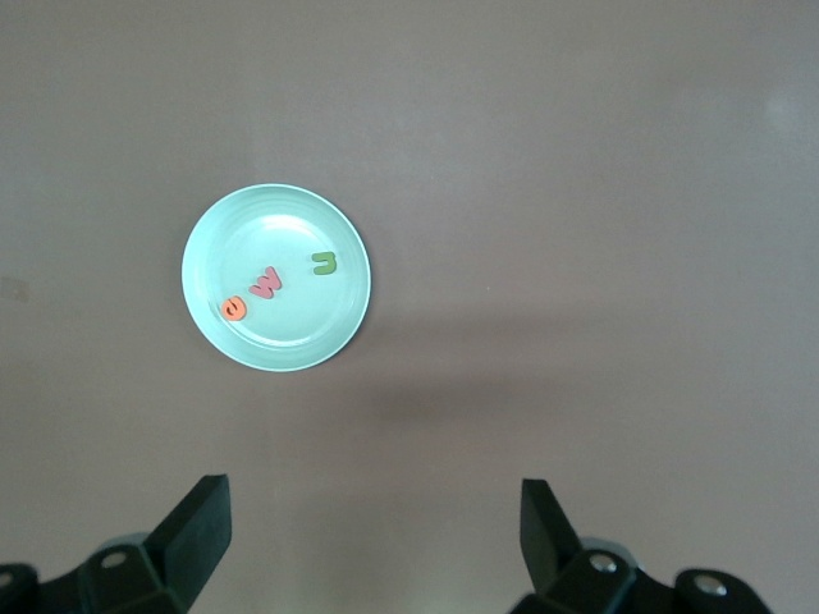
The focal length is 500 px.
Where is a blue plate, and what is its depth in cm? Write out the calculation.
Pixel: (274, 261)
Edge pixels: (182, 277), (370, 277)
Size in pixels = 370 - 182 = 188 px
True size: about 19.8 cm
Depth = focal length * true size / size in pixels = 500 * 19.8 / 188 = 52.7 cm
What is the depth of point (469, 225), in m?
0.53
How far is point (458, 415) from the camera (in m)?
0.57
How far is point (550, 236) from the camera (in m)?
0.53
